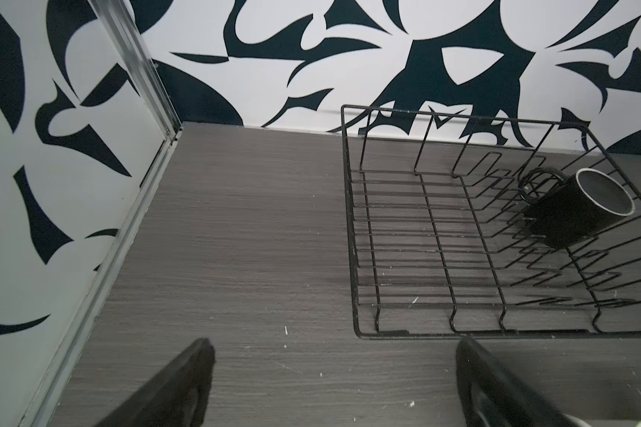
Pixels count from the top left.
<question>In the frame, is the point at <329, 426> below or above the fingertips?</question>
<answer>below</answer>
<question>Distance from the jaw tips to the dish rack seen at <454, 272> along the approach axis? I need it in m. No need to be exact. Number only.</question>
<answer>0.25</answer>
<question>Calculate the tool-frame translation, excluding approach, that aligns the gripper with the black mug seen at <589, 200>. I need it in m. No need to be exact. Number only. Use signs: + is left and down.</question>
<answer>[-0.36, 0.05]</answer>
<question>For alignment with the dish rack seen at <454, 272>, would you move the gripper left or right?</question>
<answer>right</answer>
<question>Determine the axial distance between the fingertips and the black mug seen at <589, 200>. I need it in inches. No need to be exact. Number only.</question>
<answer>10</answer>
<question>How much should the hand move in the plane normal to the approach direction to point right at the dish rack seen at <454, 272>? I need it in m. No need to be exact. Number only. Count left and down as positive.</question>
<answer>[-0.20, 0.17]</answer>
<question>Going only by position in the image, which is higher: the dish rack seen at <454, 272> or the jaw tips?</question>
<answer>the dish rack seen at <454, 272></answer>
